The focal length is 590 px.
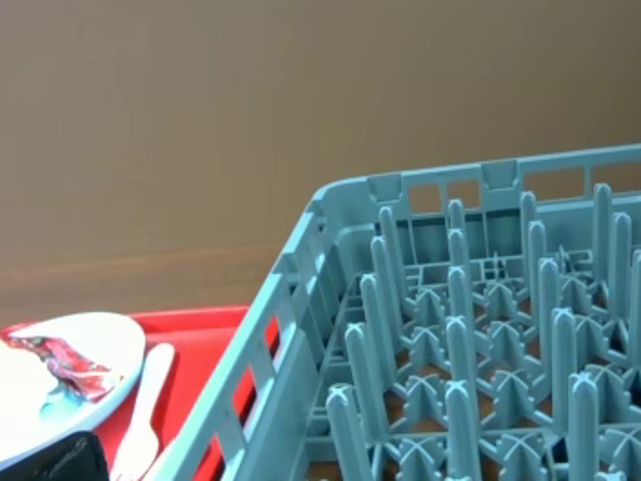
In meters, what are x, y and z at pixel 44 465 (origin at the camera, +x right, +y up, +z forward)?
(-0.037, -0.030, 0.083)

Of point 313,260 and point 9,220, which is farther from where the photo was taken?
point 9,220

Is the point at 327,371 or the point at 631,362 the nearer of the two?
the point at 631,362

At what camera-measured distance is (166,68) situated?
0.607 meters

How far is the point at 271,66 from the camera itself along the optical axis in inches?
22.99

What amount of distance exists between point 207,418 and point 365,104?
398 millimetres

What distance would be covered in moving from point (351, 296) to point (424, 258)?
77mm

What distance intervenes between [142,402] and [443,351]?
214mm

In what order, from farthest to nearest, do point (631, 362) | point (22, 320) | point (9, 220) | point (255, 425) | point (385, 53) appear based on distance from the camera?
point (9, 220), point (22, 320), point (385, 53), point (631, 362), point (255, 425)

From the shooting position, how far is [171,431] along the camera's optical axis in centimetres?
40.3

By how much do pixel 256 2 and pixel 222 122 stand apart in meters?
0.124

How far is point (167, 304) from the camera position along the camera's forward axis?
58.2 centimetres

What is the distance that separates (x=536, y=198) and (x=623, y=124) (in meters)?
0.152

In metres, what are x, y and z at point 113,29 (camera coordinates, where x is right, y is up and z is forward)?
(-0.200, 0.206, 0.602)

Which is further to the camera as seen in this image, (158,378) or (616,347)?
(158,378)

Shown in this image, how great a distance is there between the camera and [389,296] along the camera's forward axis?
1.345 feet

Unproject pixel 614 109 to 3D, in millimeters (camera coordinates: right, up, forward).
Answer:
(281, 125, 534)

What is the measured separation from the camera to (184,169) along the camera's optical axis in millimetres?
652

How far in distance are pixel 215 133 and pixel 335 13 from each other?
0.573 ft

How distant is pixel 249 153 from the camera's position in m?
0.629

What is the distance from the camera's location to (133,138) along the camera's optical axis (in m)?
0.649

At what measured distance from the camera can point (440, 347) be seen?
1.260 feet

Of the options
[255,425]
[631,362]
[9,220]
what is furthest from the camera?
[9,220]
